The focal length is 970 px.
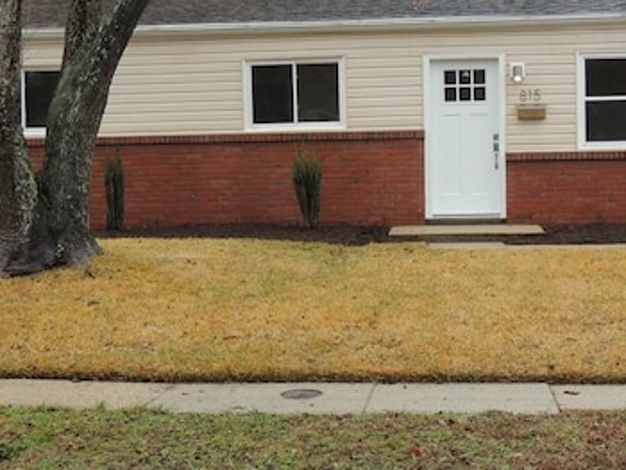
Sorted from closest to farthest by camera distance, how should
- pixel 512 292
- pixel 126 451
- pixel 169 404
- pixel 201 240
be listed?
pixel 126 451 → pixel 169 404 → pixel 512 292 → pixel 201 240

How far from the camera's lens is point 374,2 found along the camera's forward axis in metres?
16.3

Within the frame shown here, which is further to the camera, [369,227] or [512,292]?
[369,227]

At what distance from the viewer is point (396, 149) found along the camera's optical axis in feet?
51.3

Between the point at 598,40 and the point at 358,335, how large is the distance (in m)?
8.94

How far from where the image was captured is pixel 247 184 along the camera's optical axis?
52.4ft

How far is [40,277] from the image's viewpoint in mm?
10214

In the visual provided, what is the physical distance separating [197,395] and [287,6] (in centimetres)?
1061

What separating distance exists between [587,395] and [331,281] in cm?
416

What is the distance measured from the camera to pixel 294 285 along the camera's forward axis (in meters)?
10.4

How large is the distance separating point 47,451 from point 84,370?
6.63 ft

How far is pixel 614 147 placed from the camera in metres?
15.4

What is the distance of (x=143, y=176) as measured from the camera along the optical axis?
1622 cm

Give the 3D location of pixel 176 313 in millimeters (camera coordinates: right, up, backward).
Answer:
(-1293, -744, -9250)

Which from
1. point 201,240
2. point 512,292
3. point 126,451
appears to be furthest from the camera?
point 201,240

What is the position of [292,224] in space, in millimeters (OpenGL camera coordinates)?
(-330, 174, -15740)

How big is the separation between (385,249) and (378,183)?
286 centimetres

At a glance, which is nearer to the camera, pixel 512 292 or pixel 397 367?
pixel 397 367

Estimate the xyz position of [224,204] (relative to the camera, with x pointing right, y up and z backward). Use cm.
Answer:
(-145, 50, -1603)

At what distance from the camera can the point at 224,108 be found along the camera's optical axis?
1601 centimetres

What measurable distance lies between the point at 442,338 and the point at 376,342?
560 millimetres

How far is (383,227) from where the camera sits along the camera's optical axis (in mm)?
15329
